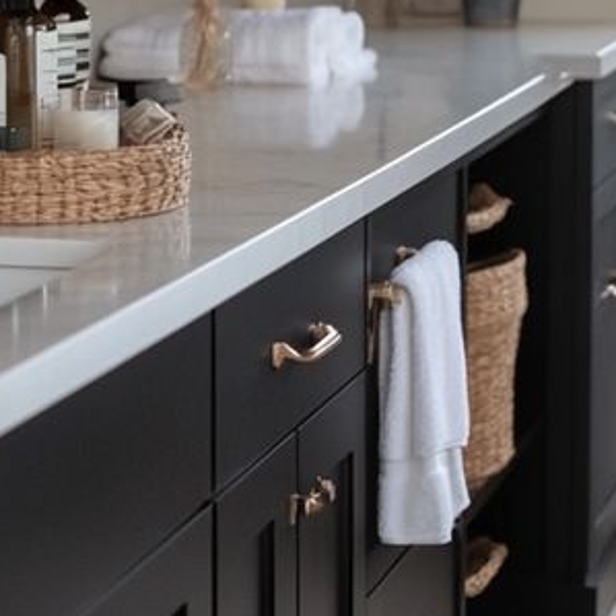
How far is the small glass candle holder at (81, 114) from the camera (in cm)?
278.5
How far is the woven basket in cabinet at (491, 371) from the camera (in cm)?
371.1
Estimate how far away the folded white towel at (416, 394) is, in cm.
304.9
